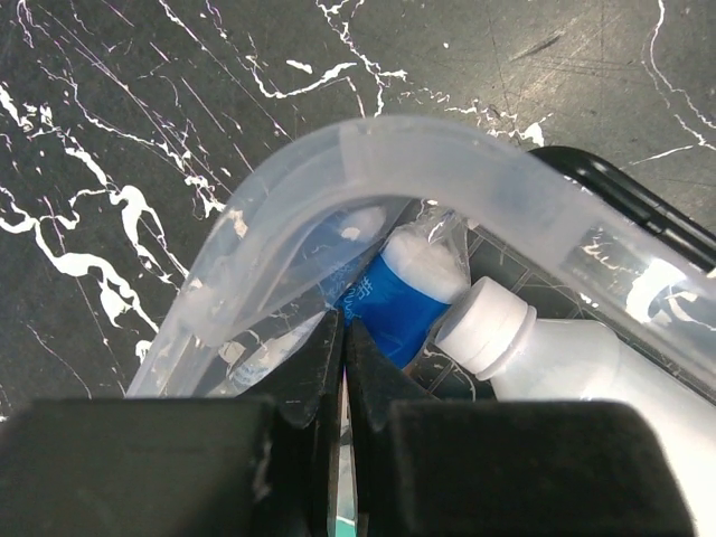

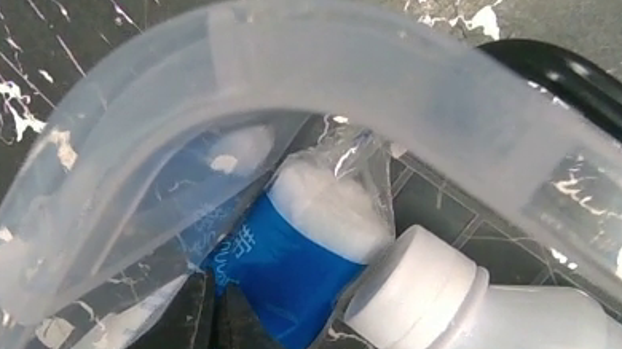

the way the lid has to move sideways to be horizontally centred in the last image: left.
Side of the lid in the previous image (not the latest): right.
